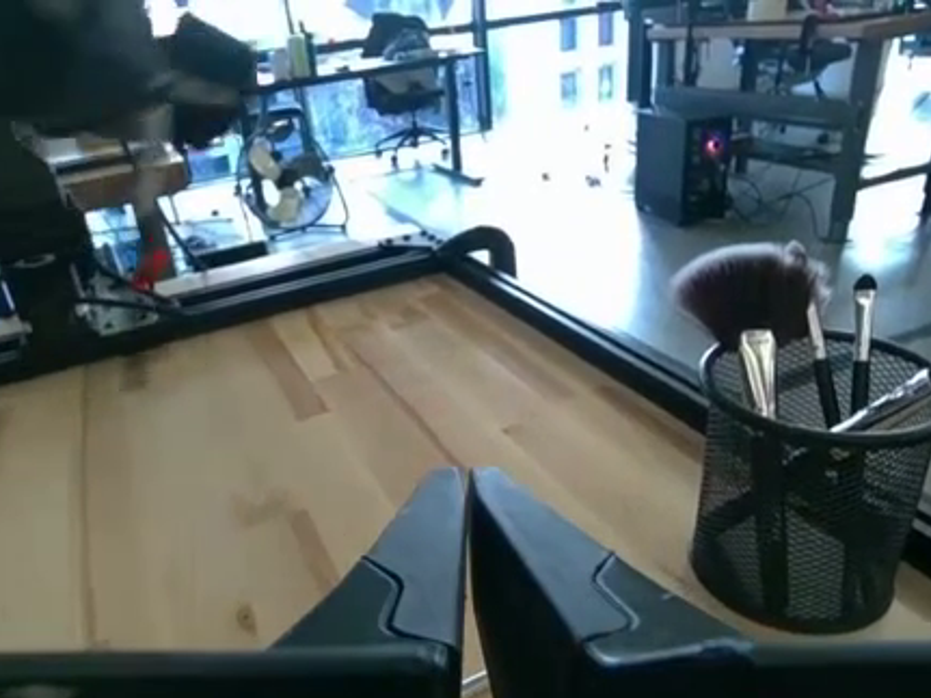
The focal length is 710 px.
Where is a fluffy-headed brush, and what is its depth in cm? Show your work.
Location: (750, 284)
Endpoints: (748, 246), (752, 330)
Apparent size = sqrt((752 - 748)**2 + (330 - 246)**2) = 84 px
True size ~ 3.6 cm
Distance = focal length * true size / apparent size = 710 * 3.6 / 84 = 30.4 cm
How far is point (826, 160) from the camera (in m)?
2.973
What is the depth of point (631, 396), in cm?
46.2
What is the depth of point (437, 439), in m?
0.444
